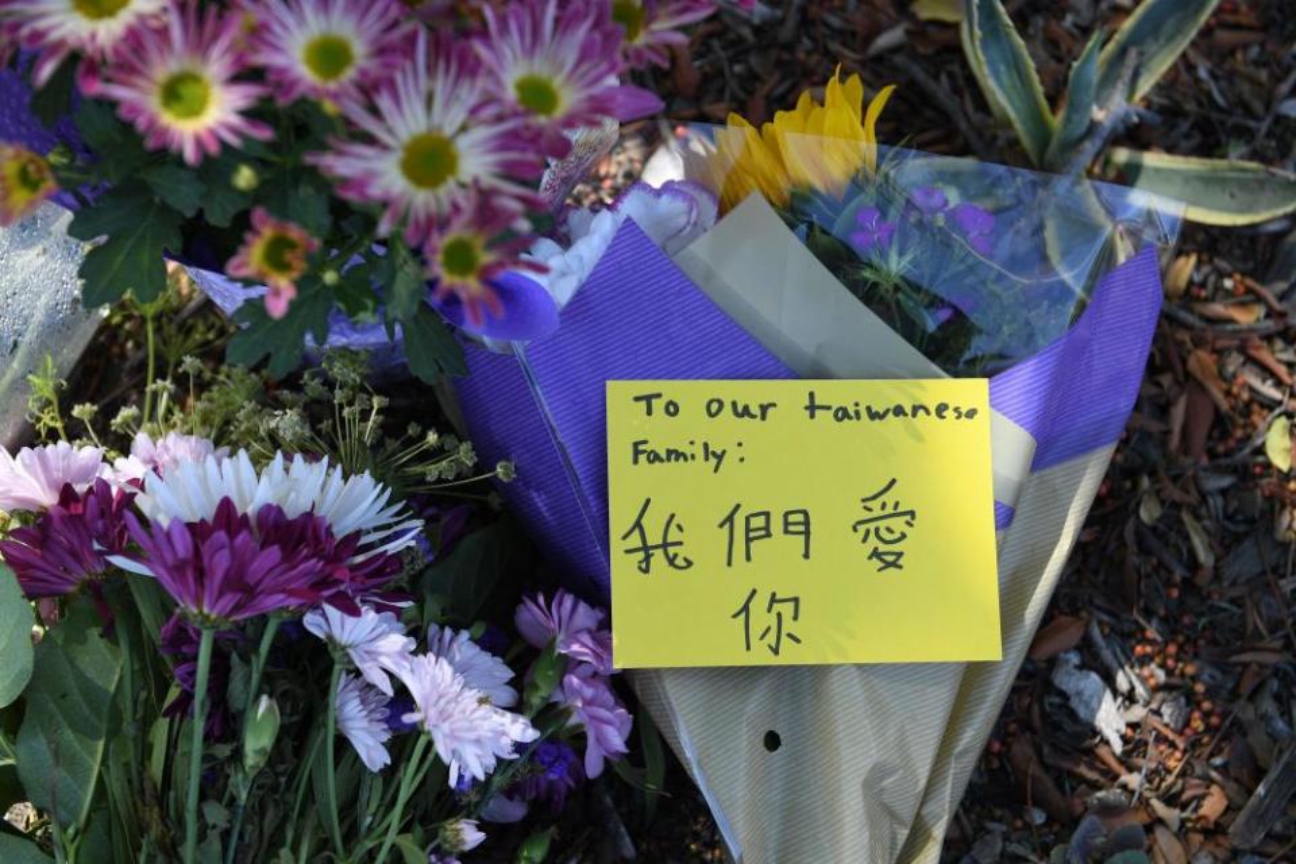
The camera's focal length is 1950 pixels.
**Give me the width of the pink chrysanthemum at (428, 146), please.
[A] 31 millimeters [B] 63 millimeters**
B

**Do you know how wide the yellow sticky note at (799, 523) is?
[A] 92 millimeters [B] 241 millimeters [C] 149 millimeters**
C

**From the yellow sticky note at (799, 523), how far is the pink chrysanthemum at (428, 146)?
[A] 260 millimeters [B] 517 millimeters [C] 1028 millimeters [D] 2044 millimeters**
A

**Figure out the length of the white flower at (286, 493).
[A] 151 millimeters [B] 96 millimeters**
B

